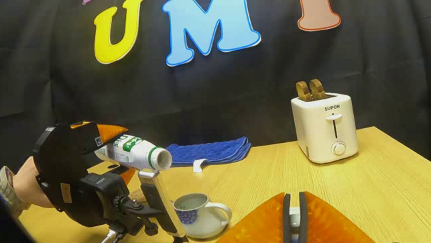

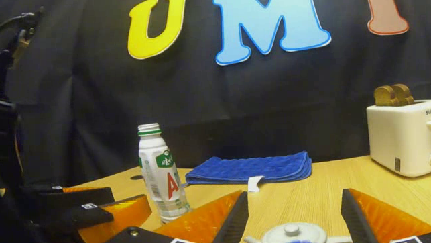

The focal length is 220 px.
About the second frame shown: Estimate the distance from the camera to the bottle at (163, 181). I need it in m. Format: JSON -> {"result_m": 0.300}
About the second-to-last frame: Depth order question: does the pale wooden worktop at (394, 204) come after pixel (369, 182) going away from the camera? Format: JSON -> {"result": false}
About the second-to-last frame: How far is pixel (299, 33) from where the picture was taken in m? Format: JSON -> {"result_m": 0.607}
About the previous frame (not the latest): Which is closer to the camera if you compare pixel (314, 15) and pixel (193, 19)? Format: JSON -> {"result": "pixel (314, 15)"}
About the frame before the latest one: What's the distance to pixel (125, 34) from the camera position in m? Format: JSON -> {"result_m": 0.780}
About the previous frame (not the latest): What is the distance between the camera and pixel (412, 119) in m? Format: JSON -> {"result_m": 0.426}
